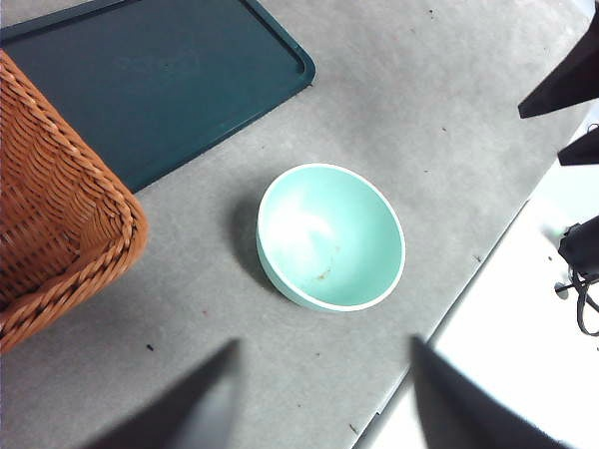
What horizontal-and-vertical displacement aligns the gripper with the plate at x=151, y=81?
Go 6.0in to the left and 2.4in up.
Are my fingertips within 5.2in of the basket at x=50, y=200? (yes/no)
No
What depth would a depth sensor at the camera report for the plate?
About 15.4in.
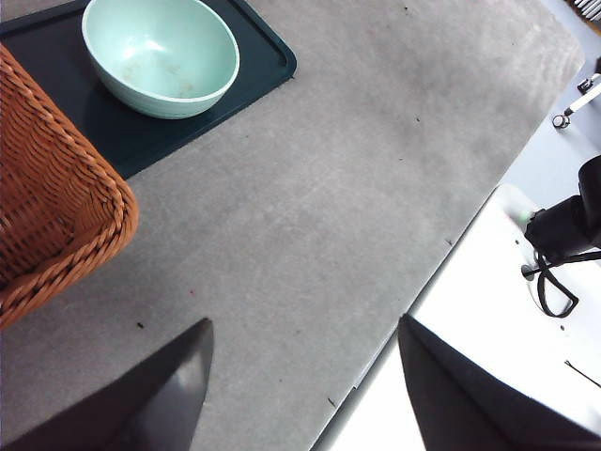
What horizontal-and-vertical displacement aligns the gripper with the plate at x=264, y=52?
Go 1.9in to the left and 3.4in up.
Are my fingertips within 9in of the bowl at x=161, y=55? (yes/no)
No
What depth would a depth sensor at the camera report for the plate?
About 18.2in.
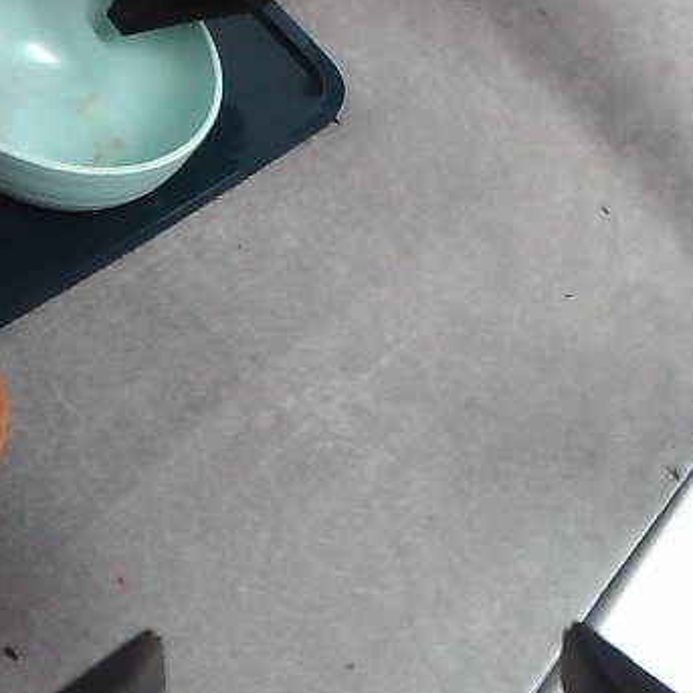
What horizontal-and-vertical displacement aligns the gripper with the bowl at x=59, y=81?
Go 5.3in to the left and 2.9in up.
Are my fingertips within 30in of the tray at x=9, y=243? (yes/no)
Yes
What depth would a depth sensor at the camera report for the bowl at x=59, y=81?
About 15.8in.
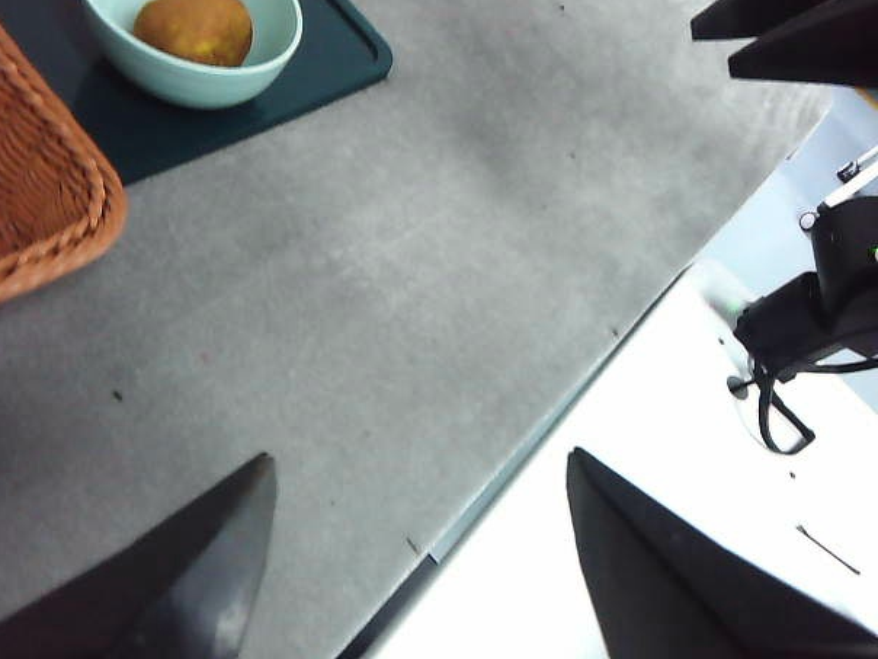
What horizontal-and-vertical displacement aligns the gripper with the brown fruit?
Go 5.1in to the left and 3.7in up.
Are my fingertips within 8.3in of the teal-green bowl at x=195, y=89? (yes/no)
No
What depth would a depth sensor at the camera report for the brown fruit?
About 14.6in.
